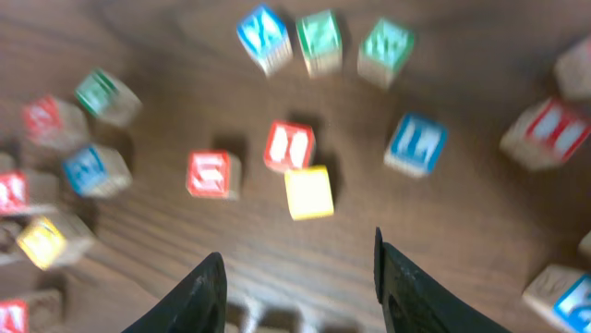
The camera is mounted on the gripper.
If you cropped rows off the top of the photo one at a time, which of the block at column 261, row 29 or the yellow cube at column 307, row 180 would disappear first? The block
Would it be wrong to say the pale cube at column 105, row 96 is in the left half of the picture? No
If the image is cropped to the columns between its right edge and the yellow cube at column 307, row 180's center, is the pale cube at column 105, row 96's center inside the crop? No
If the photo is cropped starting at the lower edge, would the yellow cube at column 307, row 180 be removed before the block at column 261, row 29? Yes
